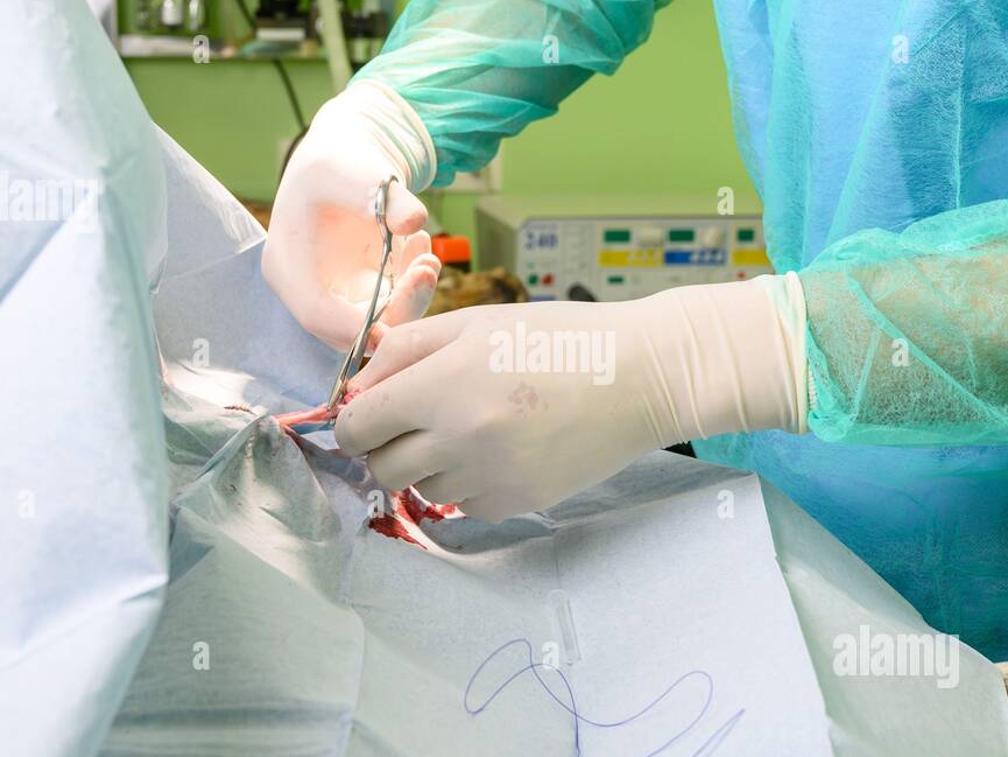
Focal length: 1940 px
(1) What is the depth value of the white latex glove near 573,412? Roughly is fine.
Solution: 35in
(2) What's the depth to the surgical scissors? Roughly is fine.
Solution: 38in
(3) From where this photo was taken, how far away is the spot at pixel 99,603? Roughly is fine.
Solution: 26in
(4) Can you tell if the spot at pixel 827,328 is closer to the camera than the spot at pixel 115,455? (yes/no)
Solution: No
(5) Camera-to-spot at pixel 124,357 range? Roughly is fine.
Solution: 26in
